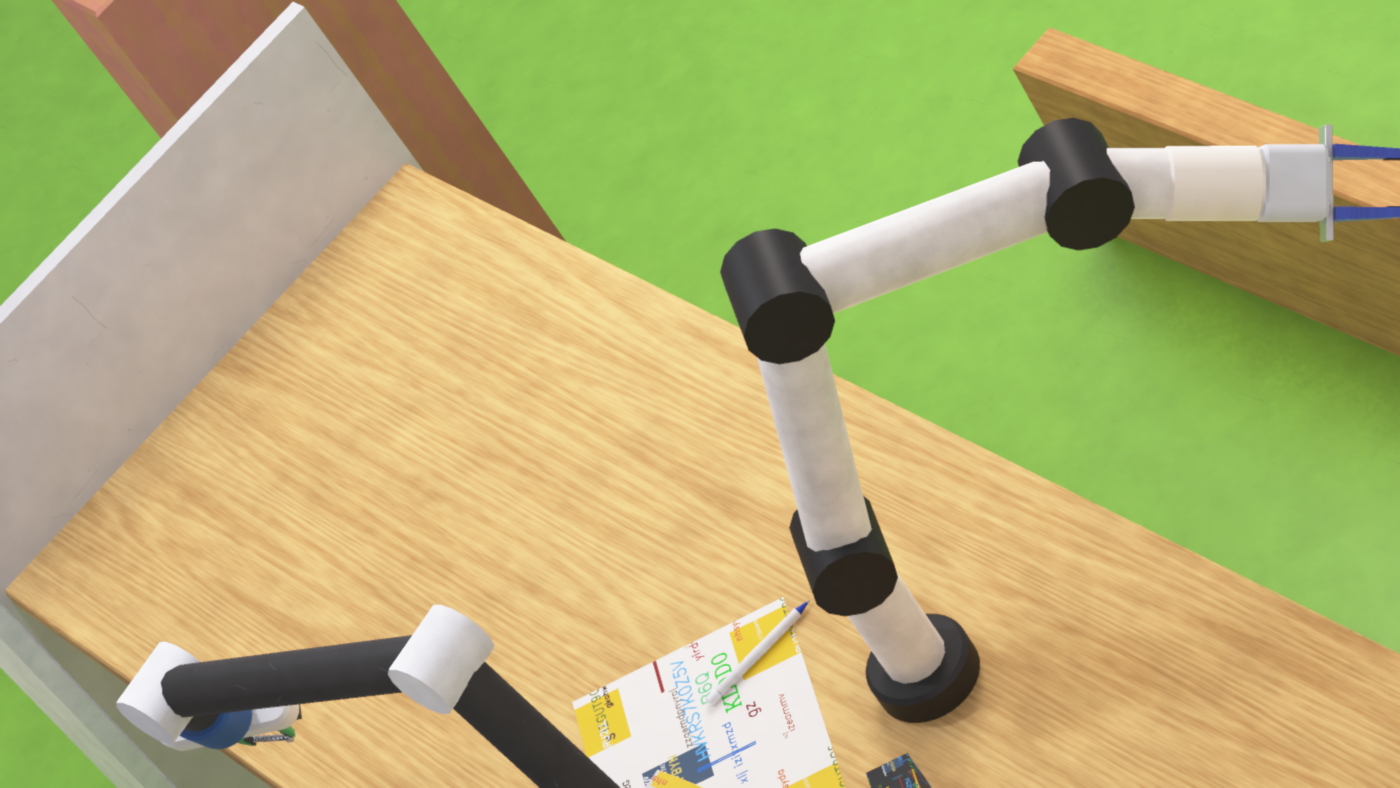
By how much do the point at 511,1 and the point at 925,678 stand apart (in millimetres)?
2675

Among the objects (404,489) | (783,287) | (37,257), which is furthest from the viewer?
(37,257)

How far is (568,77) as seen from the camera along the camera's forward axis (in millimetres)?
5630

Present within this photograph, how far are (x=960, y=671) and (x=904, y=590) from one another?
9.5cm

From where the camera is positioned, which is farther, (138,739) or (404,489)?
(138,739)

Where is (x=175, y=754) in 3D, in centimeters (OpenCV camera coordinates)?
(-55.9, 38.4, 417.0)

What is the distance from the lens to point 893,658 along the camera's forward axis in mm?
3280

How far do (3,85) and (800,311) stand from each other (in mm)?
3500

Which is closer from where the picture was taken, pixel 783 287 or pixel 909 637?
pixel 783 287

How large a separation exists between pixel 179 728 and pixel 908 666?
23.97 inches

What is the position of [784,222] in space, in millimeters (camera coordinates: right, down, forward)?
(113, -229, 5236)

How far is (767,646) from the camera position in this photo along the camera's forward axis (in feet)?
11.288

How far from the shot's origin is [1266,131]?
4.492 metres

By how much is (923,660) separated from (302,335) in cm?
96.9

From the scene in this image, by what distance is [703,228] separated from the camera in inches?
208.63

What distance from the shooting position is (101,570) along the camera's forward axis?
12.812 ft

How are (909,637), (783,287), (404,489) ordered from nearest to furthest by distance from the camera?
(783,287), (909,637), (404,489)

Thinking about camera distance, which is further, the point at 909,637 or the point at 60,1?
the point at 60,1

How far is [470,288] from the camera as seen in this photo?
3.929 metres

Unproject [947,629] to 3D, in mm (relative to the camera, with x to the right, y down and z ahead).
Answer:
(210, 200, 3323)

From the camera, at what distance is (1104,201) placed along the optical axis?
3041 millimetres

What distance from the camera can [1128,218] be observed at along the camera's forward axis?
3059 mm

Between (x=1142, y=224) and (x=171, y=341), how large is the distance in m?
1.400
